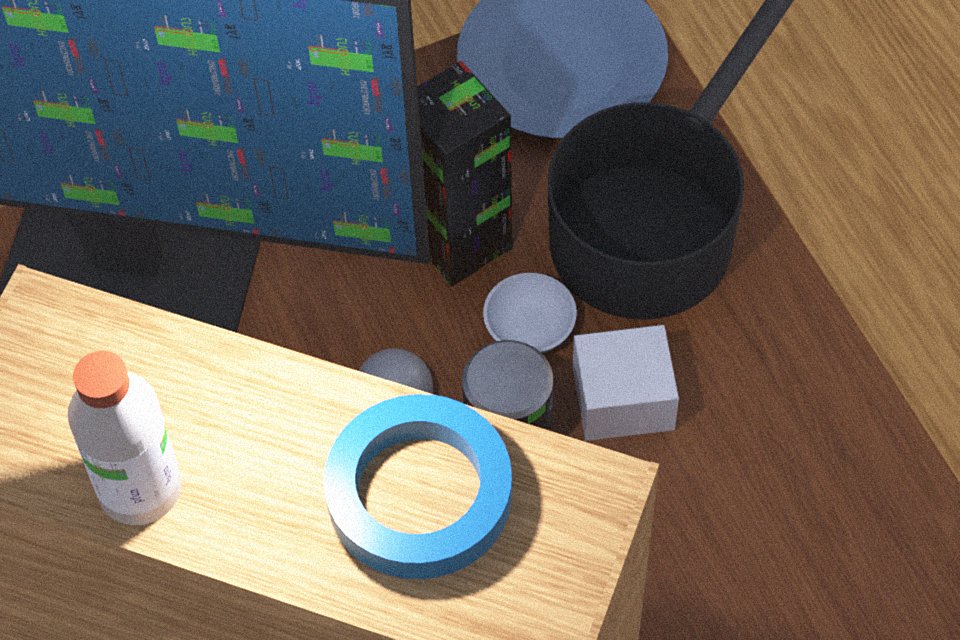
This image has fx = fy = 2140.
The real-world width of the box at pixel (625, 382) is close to 0.3 ft.
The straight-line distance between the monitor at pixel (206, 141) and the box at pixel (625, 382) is 1.3 ft.
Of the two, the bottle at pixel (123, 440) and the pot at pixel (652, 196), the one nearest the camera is the bottle.
